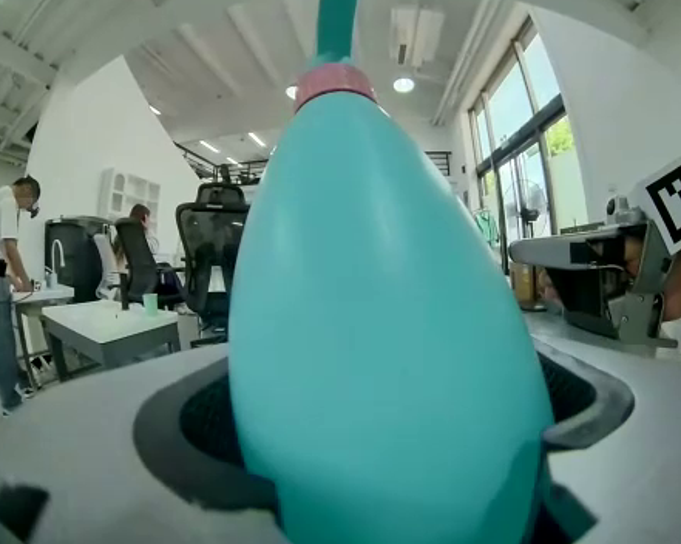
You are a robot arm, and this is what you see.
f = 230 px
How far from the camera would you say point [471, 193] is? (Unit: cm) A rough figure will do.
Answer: About 485 cm.
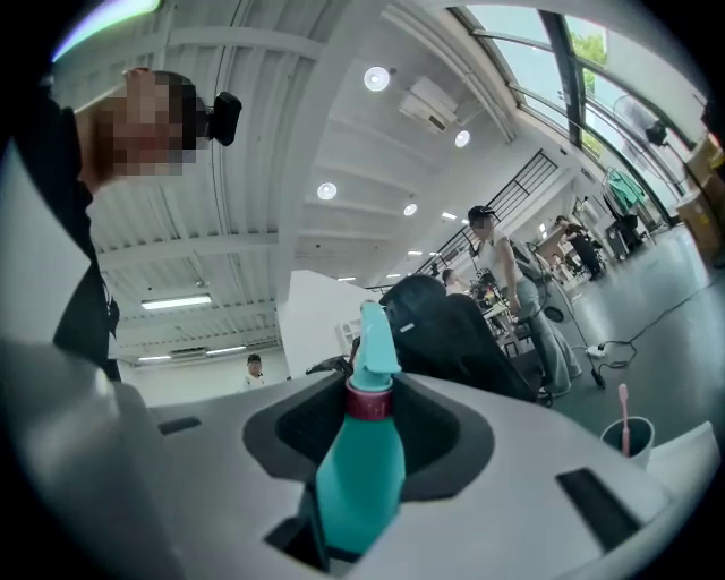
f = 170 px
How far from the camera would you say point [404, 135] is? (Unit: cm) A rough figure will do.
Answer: About 344 cm.
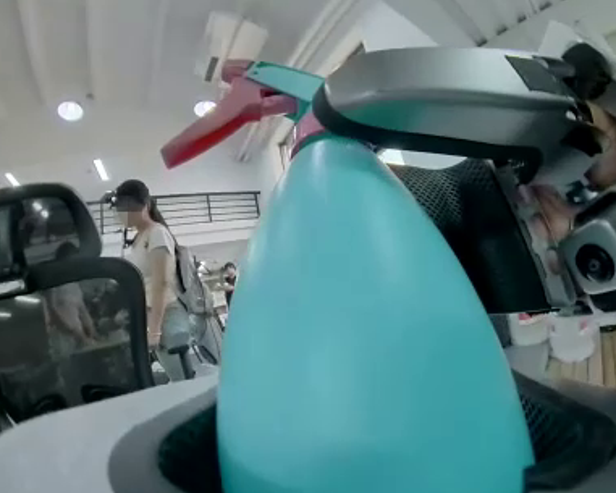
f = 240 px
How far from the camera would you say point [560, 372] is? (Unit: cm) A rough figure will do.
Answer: About 84 cm.
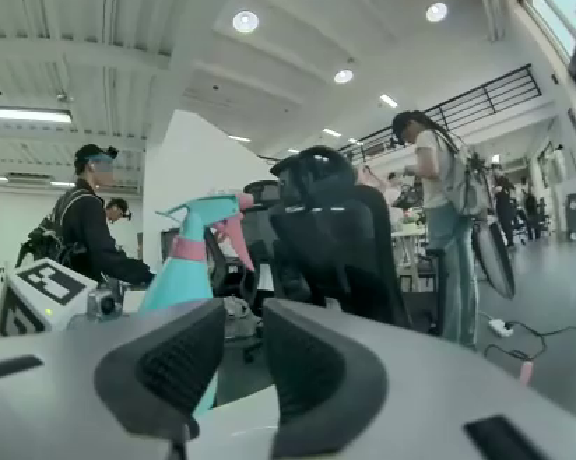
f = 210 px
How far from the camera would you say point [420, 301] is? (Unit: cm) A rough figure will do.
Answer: About 95 cm.
